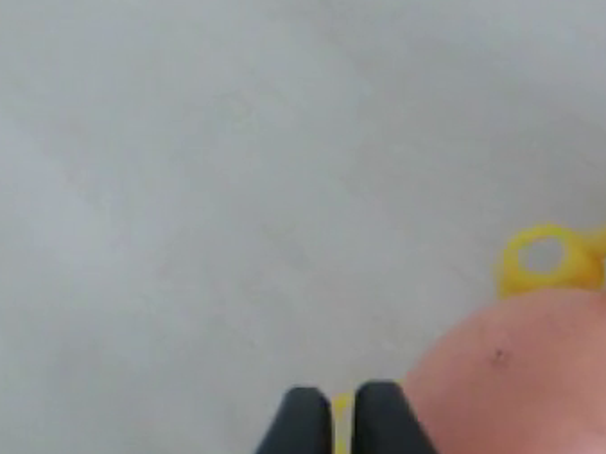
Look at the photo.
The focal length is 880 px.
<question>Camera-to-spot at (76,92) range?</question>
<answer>31.2 cm</answer>
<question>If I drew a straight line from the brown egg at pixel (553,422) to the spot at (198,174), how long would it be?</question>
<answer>17.0 cm</answer>
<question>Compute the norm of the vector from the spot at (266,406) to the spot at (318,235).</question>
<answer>4.9 cm</answer>
